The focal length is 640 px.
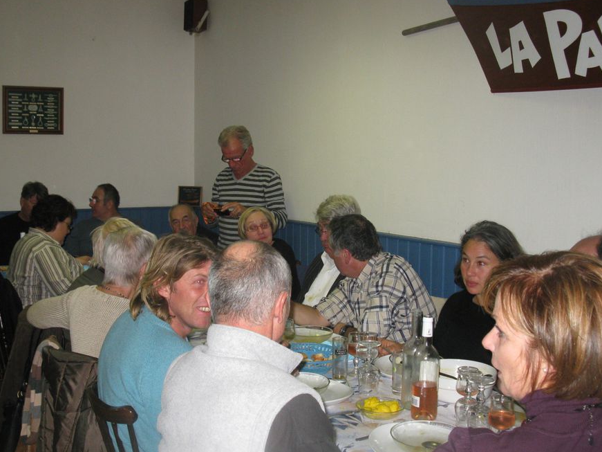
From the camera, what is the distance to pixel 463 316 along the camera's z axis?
2730 mm

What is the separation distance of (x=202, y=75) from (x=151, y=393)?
5.67 metres

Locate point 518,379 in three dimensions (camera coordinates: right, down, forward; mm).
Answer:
(359, 254, 1076)

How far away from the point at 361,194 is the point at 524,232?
141 centimetres

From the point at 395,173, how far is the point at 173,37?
3.76 m

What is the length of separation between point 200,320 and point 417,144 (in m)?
2.40

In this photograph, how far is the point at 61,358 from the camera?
185 centimetres

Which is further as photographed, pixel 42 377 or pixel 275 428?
pixel 42 377

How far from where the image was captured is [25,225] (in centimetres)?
531

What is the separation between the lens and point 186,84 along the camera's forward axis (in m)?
7.03

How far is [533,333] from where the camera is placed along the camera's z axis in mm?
1036

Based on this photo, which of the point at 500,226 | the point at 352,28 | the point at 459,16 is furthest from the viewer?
the point at 352,28

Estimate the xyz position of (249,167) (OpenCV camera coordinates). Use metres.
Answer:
(-0.41, -0.46, 5.14)

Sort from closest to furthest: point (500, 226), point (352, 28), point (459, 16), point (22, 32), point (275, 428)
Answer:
point (275, 428), point (500, 226), point (459, 16), point (352, 28), point (22, 32)

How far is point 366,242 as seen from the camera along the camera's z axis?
9.44ft

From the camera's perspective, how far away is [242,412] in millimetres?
1156

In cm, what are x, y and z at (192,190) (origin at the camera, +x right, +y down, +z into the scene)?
(-117, -38, 692)

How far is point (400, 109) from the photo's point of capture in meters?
4.12

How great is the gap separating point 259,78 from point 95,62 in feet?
6.41

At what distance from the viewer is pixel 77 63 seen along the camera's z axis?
6483 millimetres

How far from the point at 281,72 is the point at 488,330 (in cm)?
343

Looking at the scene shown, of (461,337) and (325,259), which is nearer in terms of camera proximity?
(461,337)
